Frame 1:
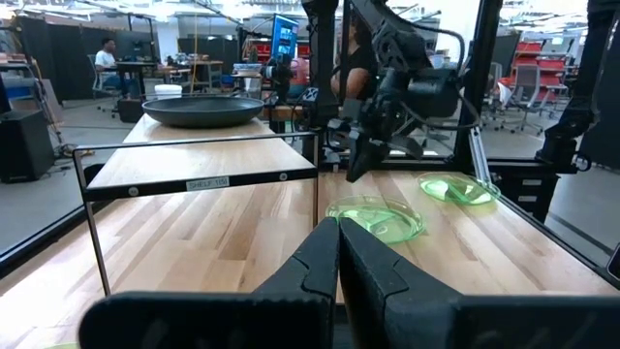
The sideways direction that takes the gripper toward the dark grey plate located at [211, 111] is left.
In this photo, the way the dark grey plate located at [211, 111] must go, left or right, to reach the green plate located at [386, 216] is right.
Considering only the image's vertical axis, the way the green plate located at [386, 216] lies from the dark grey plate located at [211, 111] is down.
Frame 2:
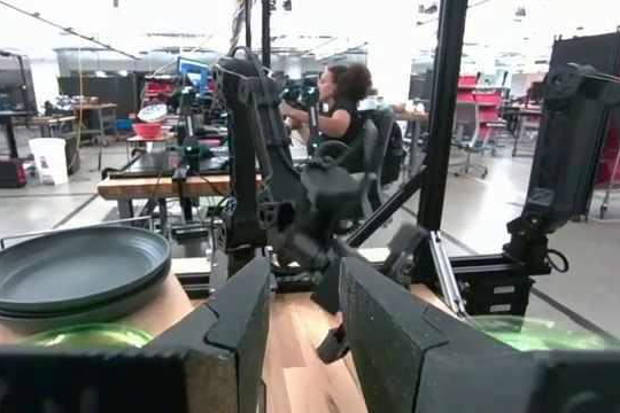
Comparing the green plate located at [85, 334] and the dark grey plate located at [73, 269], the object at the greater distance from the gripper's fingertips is the dark grey plate.
